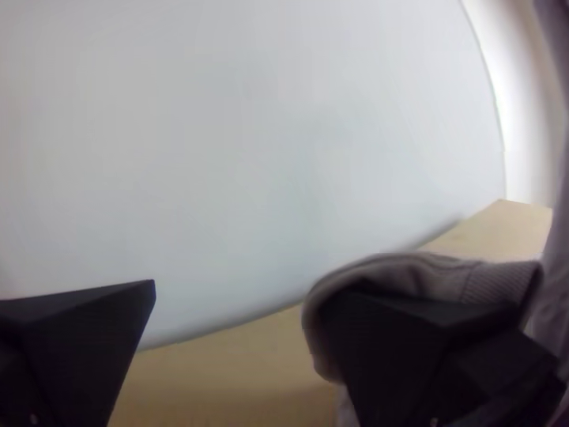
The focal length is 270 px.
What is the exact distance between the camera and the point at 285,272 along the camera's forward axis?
0.595 meters

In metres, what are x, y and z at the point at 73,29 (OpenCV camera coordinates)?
(-0.440, -0.425, 0.365)

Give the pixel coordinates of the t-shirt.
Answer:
(419, 273)

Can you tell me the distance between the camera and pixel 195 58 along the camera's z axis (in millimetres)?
464

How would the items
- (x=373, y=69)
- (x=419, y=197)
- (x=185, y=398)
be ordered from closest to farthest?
1. (x=185, y=398)
2. (x=373, y=69)
3. (x=419, y=197)

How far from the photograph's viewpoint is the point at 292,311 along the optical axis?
474 millimetres

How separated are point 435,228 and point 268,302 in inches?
20.67

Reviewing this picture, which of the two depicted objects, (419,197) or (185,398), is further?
(419,197)

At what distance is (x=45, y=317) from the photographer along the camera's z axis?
0.037 meters

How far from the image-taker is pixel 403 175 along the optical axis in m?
0.648

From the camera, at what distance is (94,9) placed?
0.369m

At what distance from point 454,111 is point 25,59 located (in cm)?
117.0

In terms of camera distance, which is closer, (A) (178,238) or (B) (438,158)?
(A) (178,238)

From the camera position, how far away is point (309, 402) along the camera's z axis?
0.274 m

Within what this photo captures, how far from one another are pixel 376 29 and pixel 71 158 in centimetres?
78.5

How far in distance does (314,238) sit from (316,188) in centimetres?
10.9

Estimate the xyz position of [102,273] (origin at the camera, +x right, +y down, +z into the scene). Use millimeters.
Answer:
(-378, 128, 472)

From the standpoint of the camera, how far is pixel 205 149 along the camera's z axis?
500mm
